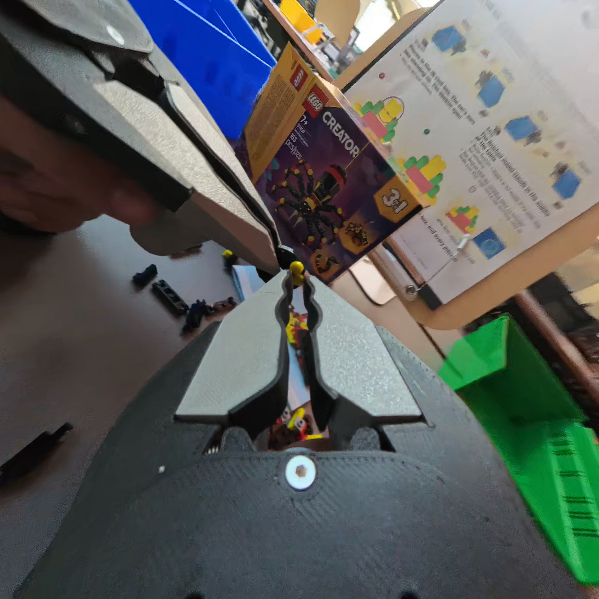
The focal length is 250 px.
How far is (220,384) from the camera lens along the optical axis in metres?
0.072

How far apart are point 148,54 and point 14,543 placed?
0.669 feet

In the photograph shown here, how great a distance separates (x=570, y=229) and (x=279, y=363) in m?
0.384

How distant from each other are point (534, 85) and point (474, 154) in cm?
9.3

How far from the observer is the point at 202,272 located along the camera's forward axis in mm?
213

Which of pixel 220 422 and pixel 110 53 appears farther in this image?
pixel 110 53

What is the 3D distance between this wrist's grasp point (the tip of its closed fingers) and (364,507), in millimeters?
120

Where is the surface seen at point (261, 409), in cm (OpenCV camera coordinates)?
(-1.0, 3.0, 6.9)

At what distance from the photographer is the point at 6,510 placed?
0.097 m

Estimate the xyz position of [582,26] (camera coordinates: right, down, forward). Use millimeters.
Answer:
(318, -308, 283)

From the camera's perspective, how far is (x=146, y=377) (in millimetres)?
149

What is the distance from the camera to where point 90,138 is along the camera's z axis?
7.9cm

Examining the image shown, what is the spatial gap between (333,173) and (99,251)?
8.17 inches

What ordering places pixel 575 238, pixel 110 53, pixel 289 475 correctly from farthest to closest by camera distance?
pixel 575 238, pixel 110 53, pixel 289 475

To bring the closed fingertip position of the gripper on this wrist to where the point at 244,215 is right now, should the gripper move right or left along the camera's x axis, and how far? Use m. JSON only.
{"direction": "left", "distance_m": 0.026}

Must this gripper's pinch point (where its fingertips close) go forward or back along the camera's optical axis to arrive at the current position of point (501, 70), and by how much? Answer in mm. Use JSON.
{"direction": "forward", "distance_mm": 130}

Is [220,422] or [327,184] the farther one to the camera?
[327,184]

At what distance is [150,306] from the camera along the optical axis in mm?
172

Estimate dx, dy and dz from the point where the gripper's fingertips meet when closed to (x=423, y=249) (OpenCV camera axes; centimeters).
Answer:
(15.2, -4.8, 15.6)

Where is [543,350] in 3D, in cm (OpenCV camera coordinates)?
(142.3, 29.6, 146.5)

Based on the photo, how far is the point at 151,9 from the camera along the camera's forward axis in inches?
8.15

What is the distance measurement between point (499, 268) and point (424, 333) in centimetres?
18.4

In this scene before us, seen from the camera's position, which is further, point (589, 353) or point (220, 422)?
point (589, 353)

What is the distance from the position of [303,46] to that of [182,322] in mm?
2115

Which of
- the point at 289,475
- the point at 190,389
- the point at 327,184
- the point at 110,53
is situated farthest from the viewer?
the point at 327,184

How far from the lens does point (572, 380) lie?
1.477 metres

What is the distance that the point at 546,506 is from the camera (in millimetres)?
319
